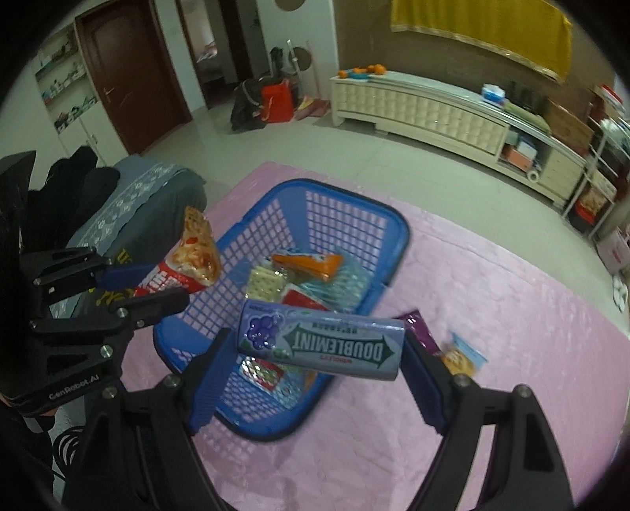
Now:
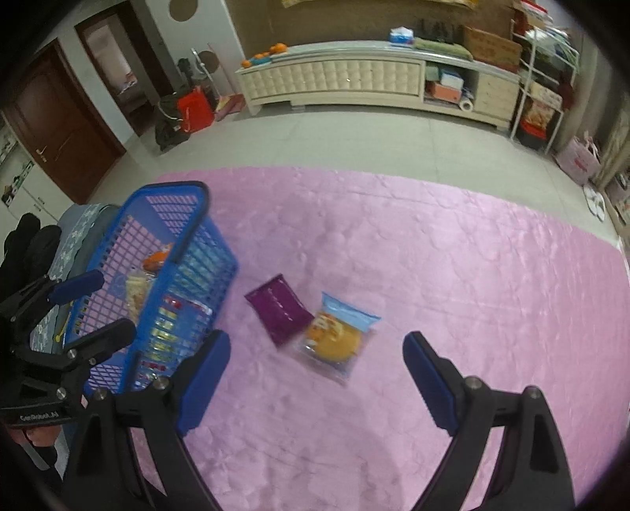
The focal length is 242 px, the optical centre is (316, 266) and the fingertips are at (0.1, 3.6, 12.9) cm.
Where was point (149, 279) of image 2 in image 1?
[282, 277]
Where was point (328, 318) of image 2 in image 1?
[459, 354]
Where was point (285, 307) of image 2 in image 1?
[421, 337]
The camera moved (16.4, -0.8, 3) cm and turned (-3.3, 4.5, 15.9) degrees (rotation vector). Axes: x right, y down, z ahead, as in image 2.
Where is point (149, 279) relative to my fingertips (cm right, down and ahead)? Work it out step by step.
In image 1: (282, 277)
Lens distortion: too large to triangulate
Depth by eye ~ 25.4 cm
Right of the camera ~ -21.3 cm
Down from the camera ~ 1.7 cm
From the fingertips = (right, down, depth) - fingertips = (-21.3, 1.7, 25.4) - (0.1, 3.6, 12.9) = (-21.4, -1.9, 12.5) cm
Between the fingers? no
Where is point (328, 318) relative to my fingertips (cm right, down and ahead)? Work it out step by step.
In image 1: (459, 354)
Lens distortion: too large to triangulate
Depth by eye ~ 23.1 cm
Right of the camera = (x - centre x) * depth / focal length = (328 - 316) * 23.1 / 242 = 1.1 cm
Down from the camera = (y - centre y) * depth / focal length = (318 - 266) * 23.1 / 242 = 5.0 cm
From the fingertips = (right, down, depth) - fingertips = (1.1, 5.0, 23.1) - (0.1, 3.6, 12.9) = (1.0, 1.4, 10.2) cm
Between the fingers? no
